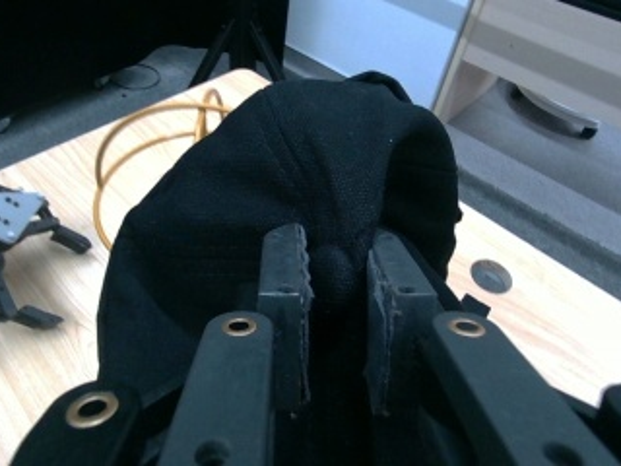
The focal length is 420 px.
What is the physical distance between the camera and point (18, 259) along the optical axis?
0.461 meters

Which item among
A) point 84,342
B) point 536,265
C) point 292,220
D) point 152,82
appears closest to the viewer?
point 292,220

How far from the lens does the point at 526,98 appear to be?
6.305 ft

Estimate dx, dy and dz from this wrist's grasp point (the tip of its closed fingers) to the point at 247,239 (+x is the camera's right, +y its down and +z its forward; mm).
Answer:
(-21, -5, 1)

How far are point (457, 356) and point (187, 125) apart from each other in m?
0.652

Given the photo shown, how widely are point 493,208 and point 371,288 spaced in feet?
4.941

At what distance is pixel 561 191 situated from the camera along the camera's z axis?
155.6cm

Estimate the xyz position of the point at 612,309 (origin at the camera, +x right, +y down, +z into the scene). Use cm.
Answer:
(34.9, 8.9, 50.2)

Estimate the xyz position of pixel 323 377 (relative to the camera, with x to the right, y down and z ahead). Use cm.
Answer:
(0.3, 3.3, 9.6)

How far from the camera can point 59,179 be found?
0.549m

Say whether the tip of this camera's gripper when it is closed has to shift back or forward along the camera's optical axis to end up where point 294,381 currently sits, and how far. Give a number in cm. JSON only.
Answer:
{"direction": "back", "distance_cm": 3.3}

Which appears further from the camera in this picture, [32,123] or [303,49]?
[303,49]

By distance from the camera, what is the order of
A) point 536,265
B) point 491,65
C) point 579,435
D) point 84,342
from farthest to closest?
1. point 491,65
2. point 536,265
3. point 84,342
4. point 579,435

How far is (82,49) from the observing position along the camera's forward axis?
145.1cm

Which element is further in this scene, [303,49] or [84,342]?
[303,49]

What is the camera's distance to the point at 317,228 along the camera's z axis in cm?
10.8

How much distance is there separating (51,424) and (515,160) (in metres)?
1.815

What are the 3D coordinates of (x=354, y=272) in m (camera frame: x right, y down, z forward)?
(0.010, 0.009, 0.098)

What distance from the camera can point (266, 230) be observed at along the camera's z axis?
0.364 ft

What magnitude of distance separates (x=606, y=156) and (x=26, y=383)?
201.8 centimetres

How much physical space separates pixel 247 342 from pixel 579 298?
1.810 ft

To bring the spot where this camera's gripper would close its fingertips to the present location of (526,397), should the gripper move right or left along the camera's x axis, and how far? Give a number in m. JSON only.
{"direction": "right", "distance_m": 0.024}

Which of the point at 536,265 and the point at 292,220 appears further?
the point at 536,265

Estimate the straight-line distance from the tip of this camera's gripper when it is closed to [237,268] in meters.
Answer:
0.025

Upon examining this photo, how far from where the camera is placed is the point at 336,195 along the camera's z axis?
0.103 m

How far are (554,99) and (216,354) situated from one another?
5.091 ft

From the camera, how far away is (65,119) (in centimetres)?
154.0
